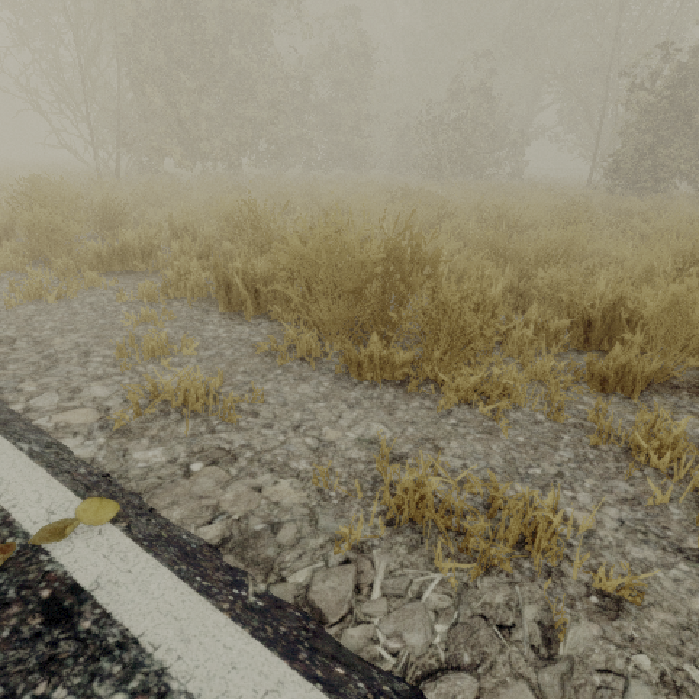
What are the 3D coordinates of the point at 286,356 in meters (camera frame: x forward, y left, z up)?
(2.82, 0.39, -0.05)

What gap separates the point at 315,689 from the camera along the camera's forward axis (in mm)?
903

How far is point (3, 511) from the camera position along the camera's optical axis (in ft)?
4.17

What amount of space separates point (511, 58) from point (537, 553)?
25.0m

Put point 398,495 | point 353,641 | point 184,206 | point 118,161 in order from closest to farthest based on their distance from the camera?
point 353,641, point 398,495, point 184,206, point 118,161

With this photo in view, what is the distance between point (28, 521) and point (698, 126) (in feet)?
52.0

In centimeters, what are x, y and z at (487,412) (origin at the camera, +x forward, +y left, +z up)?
(230, -67, -32)

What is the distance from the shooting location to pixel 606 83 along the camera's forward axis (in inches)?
634

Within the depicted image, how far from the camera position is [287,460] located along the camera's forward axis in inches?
72.5

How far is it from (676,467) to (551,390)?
657 millimetres

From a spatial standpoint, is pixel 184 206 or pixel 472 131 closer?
pixel 184 206

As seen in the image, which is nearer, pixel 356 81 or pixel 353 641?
pixel 353 641

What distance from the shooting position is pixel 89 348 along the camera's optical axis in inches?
109

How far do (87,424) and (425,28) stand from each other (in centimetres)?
3101

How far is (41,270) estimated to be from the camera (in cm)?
452

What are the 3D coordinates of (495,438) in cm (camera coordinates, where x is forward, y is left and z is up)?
(208, -64, -40)

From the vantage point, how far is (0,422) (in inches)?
69.2

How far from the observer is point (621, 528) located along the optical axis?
159 cm

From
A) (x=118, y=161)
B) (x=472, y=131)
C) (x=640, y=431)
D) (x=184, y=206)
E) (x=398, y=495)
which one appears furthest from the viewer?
(x=472, y=131)

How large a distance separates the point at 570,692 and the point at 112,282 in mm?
4280

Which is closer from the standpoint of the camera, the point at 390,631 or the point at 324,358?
the point at 390,631

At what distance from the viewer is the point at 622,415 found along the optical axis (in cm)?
234

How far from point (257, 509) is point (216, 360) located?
1.35m
